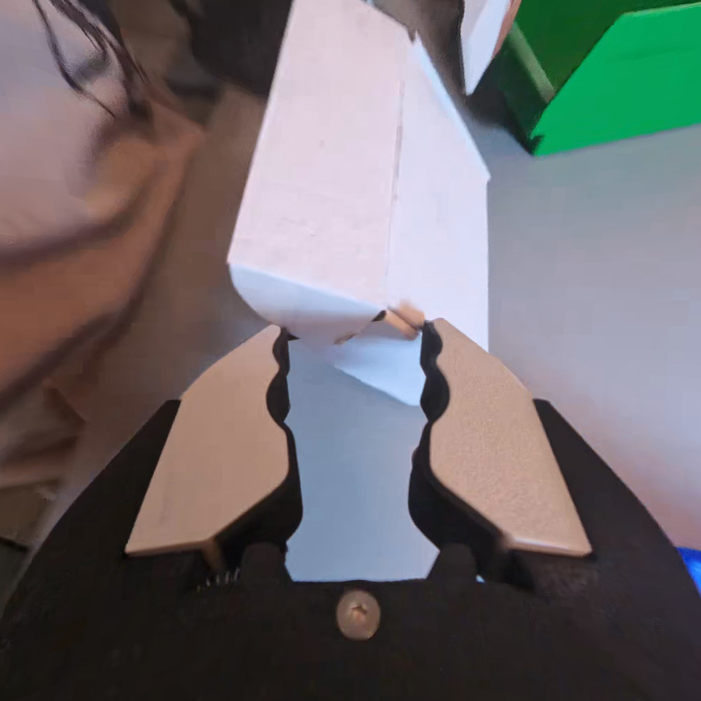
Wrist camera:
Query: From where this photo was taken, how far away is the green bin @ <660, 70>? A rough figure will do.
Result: 24 cm
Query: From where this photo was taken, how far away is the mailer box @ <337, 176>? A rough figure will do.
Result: 13 cm
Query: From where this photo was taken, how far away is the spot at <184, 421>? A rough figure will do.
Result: 9 cm
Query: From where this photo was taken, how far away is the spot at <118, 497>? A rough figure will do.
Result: 7 cm
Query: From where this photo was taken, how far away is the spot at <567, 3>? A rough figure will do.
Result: 35 cm
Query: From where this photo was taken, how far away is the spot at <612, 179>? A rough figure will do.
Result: 29 cm
